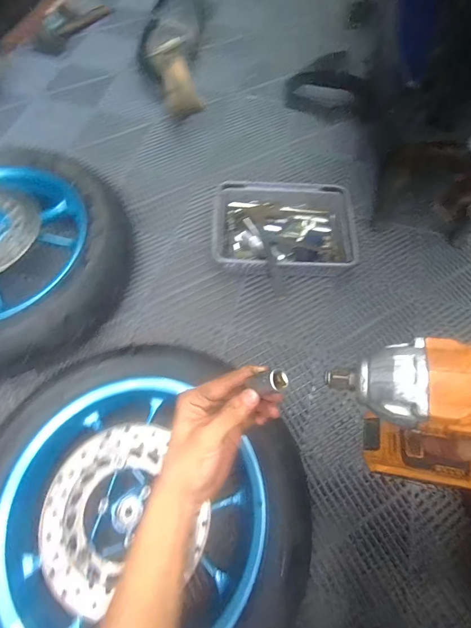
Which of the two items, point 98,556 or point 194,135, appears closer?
point 98,556

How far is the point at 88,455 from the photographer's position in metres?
0.473

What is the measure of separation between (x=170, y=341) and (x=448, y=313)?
611 millimetres

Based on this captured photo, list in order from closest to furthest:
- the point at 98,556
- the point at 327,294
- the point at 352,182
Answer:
1. the point at 98,556
2. the point at 327,294
3. the point at 352,182

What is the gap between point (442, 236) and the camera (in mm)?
793

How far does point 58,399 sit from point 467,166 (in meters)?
0.838

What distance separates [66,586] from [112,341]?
1.291 ft

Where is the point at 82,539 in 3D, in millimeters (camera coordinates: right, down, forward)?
(-201, 296, 427)

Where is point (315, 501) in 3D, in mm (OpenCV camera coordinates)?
(140, 326, 566)

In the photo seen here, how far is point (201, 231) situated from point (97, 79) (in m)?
0.707

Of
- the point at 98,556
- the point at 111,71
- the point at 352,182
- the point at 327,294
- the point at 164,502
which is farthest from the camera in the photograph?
the point at 111,71

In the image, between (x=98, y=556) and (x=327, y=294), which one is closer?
(x=98, y=556)

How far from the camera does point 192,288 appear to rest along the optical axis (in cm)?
75.0

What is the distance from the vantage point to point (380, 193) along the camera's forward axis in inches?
32.70

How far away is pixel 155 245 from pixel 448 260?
704 mm

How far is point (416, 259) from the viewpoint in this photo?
0.773 metres

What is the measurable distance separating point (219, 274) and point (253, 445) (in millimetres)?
396

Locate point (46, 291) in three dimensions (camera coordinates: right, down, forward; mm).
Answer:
(-335, -40, 576)

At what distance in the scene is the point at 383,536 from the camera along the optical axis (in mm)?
546

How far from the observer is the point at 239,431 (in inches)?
13.38

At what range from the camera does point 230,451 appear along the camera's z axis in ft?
1.085

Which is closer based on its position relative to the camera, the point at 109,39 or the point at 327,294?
the point at 327,294

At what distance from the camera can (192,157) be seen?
0.931 meters
